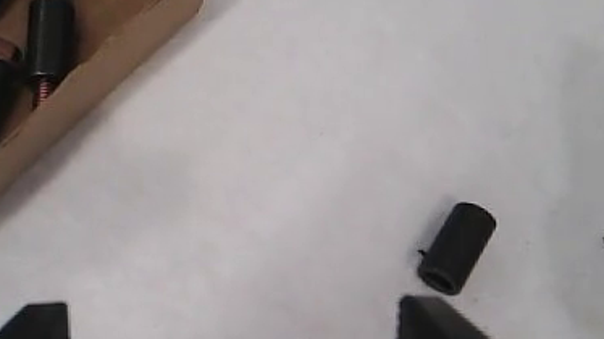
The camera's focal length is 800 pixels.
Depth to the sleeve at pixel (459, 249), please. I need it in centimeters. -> approximately 31 cm
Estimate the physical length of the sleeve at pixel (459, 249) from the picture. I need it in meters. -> approximately 0.04 m
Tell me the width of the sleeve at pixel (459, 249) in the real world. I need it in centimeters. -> approximately 2 cm
